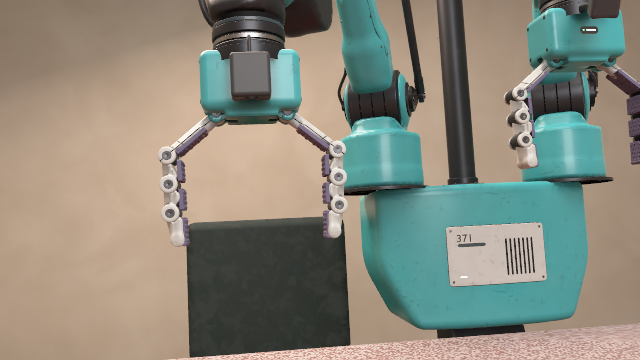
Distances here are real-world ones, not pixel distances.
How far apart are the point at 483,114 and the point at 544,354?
228.3 cm

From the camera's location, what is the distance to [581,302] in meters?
2.861

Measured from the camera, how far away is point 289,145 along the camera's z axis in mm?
2759

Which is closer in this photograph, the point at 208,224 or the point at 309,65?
the point at 208,224

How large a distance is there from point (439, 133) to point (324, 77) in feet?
2.175

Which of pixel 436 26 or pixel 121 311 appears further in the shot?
pixel 436 26

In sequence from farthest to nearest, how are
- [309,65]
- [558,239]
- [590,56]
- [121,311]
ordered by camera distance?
[309,65]
[121,311]
[558,239]
[590,56]

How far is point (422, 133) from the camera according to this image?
9.340 ft

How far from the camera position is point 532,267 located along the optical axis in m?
0.962

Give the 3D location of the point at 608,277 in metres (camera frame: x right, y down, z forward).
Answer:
(1.517, 0.513, 2.892)

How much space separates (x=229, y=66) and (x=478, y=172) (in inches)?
101.25

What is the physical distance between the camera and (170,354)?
2598 mm

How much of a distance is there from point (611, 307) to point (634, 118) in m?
2.678

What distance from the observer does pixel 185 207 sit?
460mm

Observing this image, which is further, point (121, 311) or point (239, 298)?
point (121, 311)

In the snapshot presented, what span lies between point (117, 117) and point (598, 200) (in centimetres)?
251.3

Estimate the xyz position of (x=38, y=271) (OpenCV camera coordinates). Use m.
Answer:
(-1.312, 0.427, 2.564)

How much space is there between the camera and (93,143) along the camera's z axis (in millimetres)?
2648

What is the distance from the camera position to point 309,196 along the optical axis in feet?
9.012

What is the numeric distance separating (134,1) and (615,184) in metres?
2.675

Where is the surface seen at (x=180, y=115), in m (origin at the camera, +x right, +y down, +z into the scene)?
(-0.687, -0.318, 2.710)

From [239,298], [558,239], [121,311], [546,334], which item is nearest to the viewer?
[546,334]

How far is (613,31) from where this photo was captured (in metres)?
0.563
